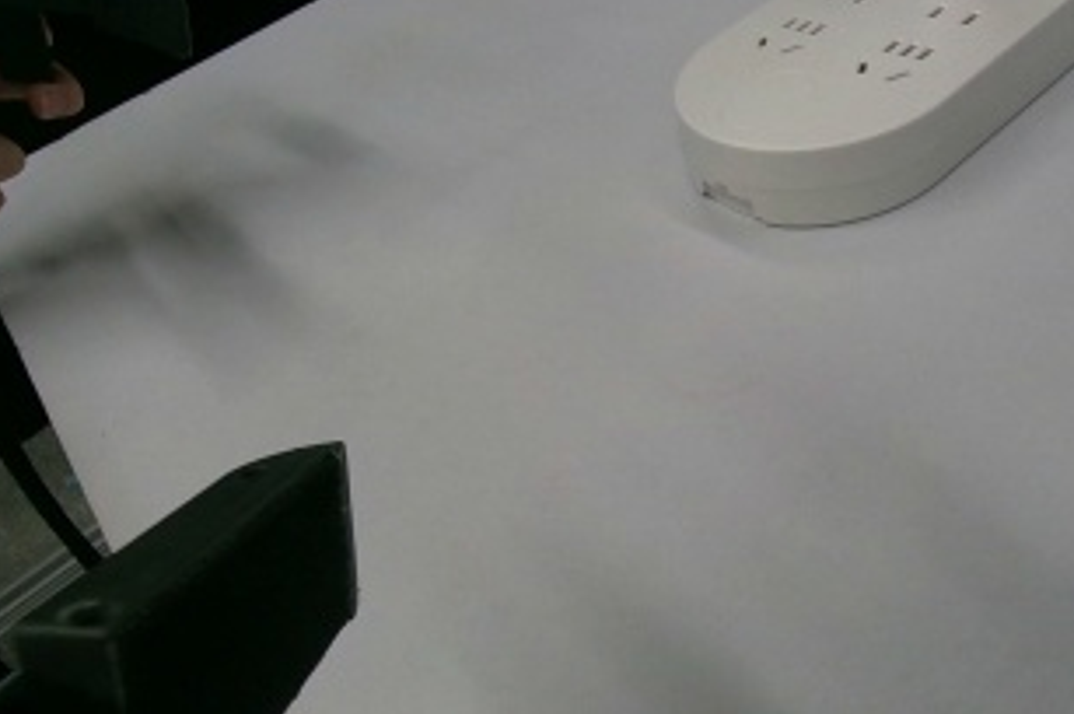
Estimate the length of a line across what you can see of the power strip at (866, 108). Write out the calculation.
Real size ≈ 11.5 cm
Edge pixels: (676, 108), (1023, 108)
Size in pixels = 1023 − 676 = 347 px
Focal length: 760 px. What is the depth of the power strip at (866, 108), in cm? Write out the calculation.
Depth = focal length × real size / size in pixels = 760 × 11.5 / 347 = 25.2 cm
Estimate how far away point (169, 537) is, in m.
0.072
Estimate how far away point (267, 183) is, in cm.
37.1
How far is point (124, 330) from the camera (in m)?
0.320
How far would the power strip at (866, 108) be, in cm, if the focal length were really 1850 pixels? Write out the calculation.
Depth = focal length × real size / size in pixels = 1850 × 11.5 / 347 = 61.3 cm
